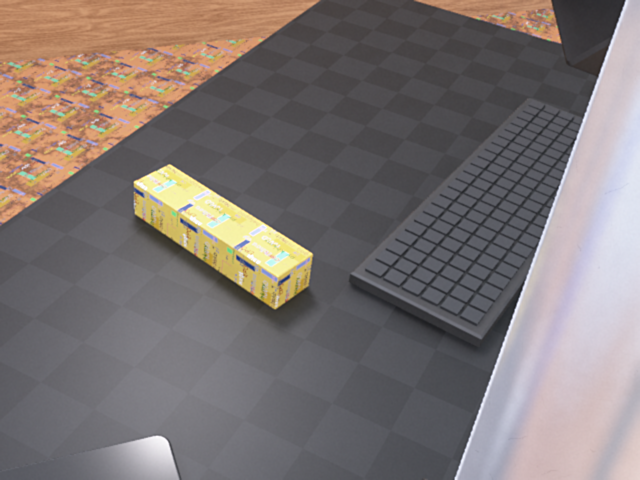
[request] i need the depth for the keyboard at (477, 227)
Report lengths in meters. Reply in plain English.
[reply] That's 0.821 m.
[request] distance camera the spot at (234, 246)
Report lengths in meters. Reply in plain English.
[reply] It's about 0.722 m away.
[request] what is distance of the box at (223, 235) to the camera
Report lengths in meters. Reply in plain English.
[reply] Somewhere near 0.732 m.
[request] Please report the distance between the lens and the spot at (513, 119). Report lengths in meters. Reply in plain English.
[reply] The depth is 1.001 m.
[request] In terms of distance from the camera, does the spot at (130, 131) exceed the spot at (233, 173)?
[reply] Yes.
